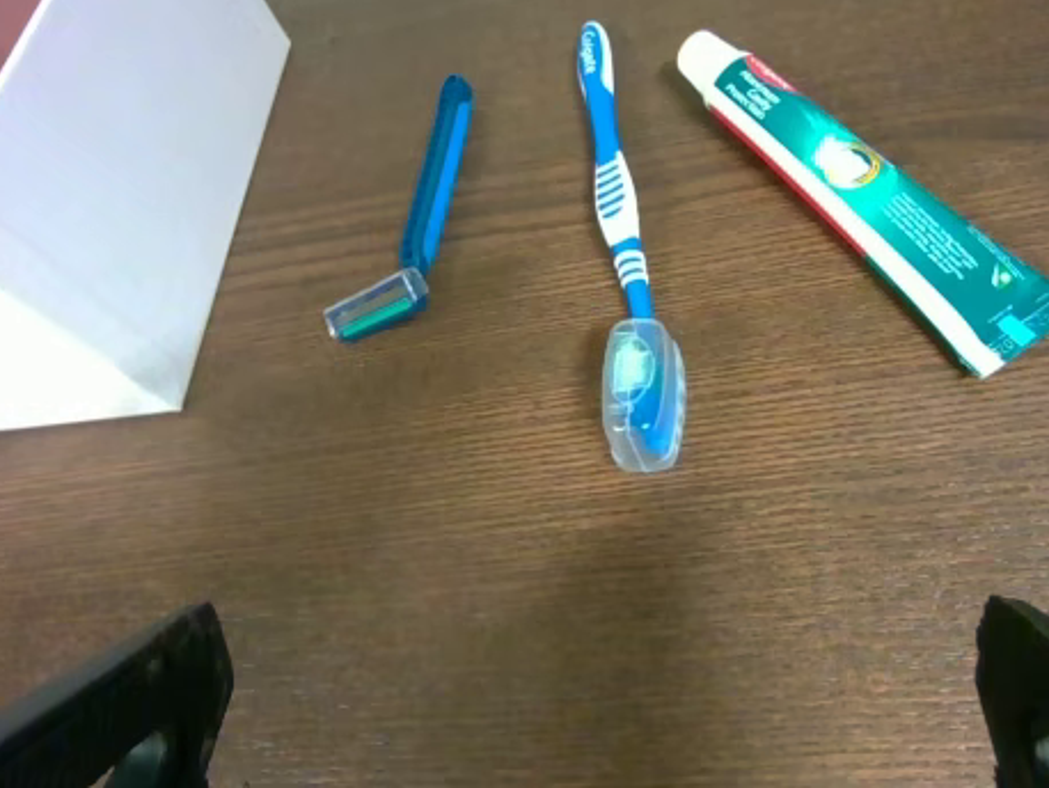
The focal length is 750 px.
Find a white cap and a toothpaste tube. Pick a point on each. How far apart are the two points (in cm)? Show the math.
White cap: at (706, 53), depth ≈ 24.3 cm
Toothpaste tube: at (986, 298), depth ≈ 19.1 cm
Gap in the image plane ≈ 10.7 cm
Depth gap = 24.3 − 19.1 = 5.2 cm
Straight-line distance = √(gap in the image plane² + depth gap²) = √(10.7² + 5.2²) = 11.9 cm
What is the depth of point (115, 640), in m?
0.206
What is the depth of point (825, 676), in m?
0.165
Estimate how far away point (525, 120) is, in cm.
28.0
